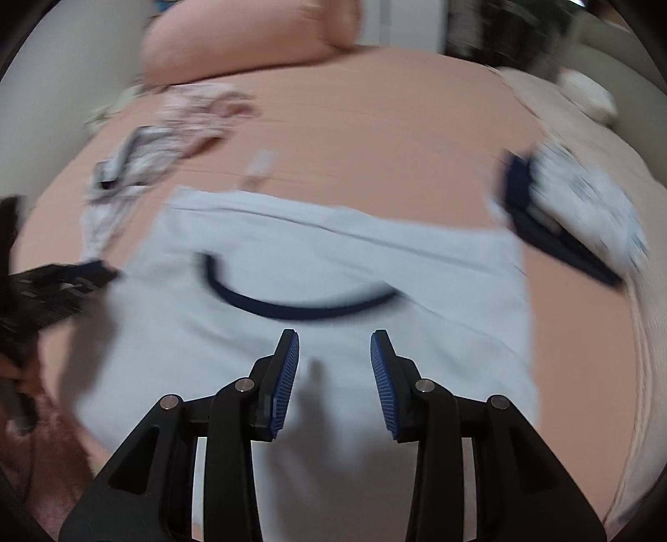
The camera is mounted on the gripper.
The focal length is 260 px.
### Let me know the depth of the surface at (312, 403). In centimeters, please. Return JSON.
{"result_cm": 14.2}

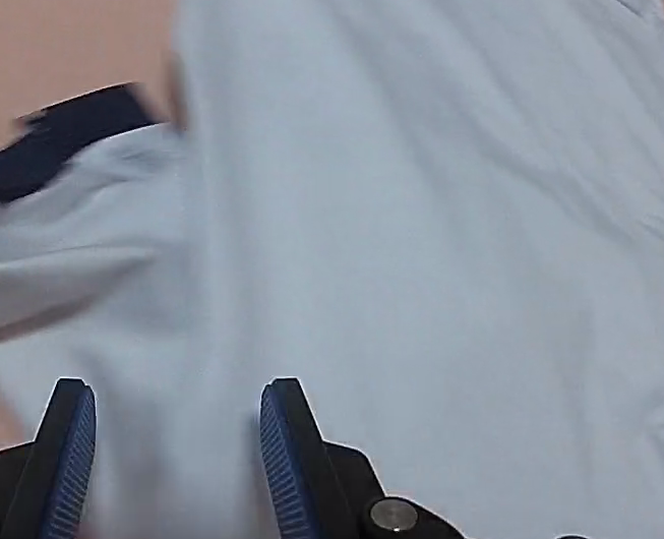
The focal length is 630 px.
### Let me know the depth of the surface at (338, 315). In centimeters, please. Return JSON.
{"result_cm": 17.6}

